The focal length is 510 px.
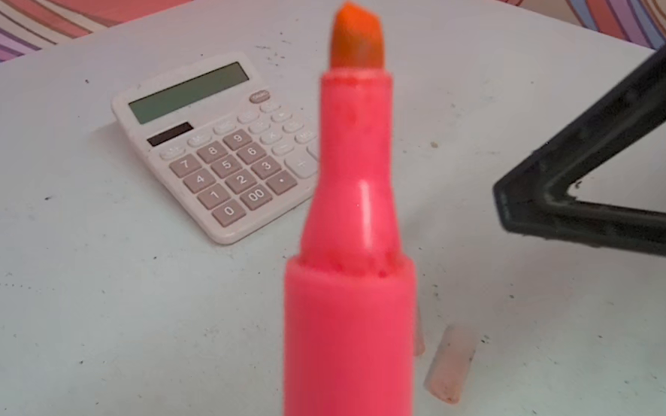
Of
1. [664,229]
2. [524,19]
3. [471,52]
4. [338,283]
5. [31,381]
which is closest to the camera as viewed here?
[338,283]

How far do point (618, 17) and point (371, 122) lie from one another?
682mm

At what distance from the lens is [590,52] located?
533mm

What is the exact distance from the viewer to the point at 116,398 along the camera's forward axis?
0.252 m

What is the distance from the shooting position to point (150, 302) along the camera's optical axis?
293 mm

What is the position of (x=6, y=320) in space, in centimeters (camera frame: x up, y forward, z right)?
(-5.7, 28.2, -17.8)

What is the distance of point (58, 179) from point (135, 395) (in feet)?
0.609

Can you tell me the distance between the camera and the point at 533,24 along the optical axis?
582mm

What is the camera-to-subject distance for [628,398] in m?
0.256

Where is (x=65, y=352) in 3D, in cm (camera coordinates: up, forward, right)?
(-7.0, 26.9, -13.9)

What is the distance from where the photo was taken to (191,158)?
349 mm

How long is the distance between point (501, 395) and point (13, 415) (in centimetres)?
23.5

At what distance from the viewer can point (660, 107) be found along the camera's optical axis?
0.426ft

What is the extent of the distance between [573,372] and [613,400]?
0.069ft

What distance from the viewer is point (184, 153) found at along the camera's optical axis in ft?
1.161

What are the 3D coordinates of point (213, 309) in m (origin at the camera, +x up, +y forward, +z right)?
(-0.053, 0.289, -0.067)

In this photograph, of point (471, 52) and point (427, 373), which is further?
point (471, 52)

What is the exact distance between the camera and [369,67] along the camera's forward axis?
0.195ft

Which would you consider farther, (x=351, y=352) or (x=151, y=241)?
(x=151, y=241)

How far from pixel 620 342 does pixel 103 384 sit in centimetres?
27.3

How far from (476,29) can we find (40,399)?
1.715ft

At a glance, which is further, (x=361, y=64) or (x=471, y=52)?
(x=471, y=52)

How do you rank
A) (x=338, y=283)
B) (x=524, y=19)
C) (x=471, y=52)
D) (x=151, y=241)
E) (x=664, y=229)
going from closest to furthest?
(x=338, y=283) < (x=664, y=229) < (x=151, y=241) < (x=471, y=52) < (x=524, y=19)
